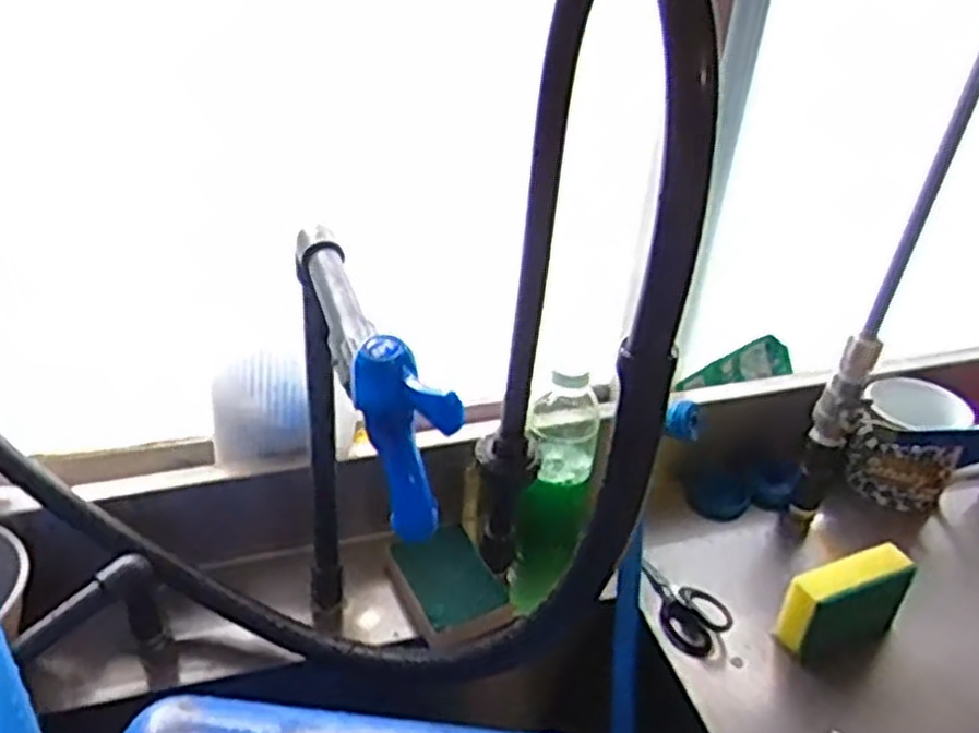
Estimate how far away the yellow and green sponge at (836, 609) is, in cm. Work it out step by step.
Edge pixels: (773, 628), (915, 575)
Actual size ≈ 12.3 cm
Size in the image = √((915 - 773)² + (628 - 575)²) = 152 px
Focal length ≈ 850 px
Distance from the camera = focal length × actual size / size in the image = 850 × 12.3 / 152 = 68.8 cm
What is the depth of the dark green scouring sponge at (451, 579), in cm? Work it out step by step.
Edge pixels: (440, 527), (486, 636)
Actual size ≈ 10.1 cm
Size in the image = √((486 - 440)² + (636 - 527)²) = 118 px
Distance from the camera = focal length × actual size / size in the image = 850 × 10.1 / 118 = 72.8 cm
